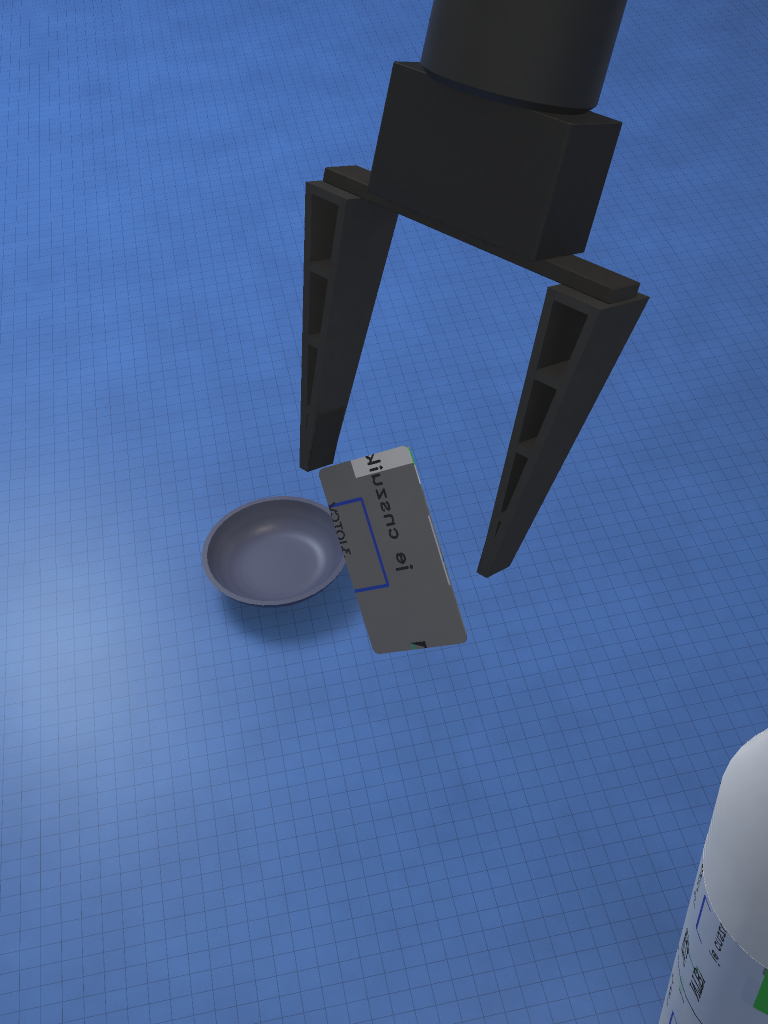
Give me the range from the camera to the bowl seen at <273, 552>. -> The bowl seen at <273, 552> sits about 713 mm away.
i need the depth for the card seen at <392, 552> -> 522 mm.
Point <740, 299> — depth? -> Point <740, 299> sits about 865 mm away.
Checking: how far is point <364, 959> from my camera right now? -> Approximately 543 mm.
